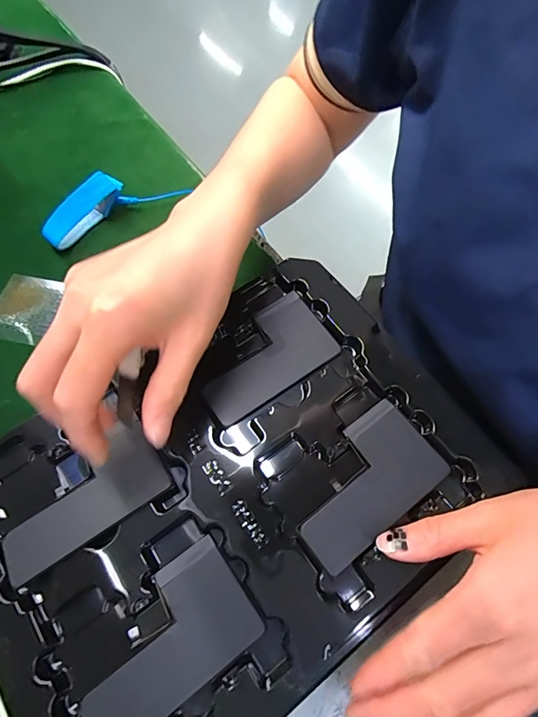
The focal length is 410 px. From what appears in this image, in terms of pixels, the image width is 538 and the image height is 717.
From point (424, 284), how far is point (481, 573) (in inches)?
6.22

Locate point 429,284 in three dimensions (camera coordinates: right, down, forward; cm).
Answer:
(9.6, -4.4, 24.4)

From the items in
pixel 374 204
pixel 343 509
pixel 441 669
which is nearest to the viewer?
pixel 441 669

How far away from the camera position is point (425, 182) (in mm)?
233

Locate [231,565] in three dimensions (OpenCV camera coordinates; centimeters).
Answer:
(-2.1, 11.7, 23.0)

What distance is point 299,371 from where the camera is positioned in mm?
274

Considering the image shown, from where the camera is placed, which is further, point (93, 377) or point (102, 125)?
point (102, 125)

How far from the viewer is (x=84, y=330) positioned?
0.18m

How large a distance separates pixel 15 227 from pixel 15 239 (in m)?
0.01

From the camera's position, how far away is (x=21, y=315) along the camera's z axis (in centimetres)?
32.5

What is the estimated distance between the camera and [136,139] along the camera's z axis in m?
0.41

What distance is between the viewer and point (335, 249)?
1.824 ft

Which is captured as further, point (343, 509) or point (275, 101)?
point (275, 101)

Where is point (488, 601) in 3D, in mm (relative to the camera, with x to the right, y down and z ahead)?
(96, 106, 178)

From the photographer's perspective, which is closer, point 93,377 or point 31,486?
point 93,377

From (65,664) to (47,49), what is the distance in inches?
21.95

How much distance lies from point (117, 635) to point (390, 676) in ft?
0.46

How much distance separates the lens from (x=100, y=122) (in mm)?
417

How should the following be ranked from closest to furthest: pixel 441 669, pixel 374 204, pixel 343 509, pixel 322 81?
pixel 441 669
pixel 343 509
pixel 322 81
pixel 374 204

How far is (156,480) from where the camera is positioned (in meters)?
0.24

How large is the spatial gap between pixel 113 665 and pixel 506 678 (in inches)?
7.44

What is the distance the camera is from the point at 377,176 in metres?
0.52

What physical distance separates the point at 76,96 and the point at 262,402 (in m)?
0.40
